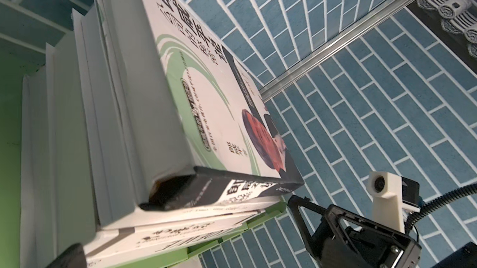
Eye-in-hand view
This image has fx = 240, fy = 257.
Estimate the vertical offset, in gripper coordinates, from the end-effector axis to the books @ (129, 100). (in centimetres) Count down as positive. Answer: -2.7
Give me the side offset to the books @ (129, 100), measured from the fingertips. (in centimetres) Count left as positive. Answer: 4.4
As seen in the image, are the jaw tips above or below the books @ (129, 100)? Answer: below
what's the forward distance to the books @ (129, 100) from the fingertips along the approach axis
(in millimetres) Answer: 75
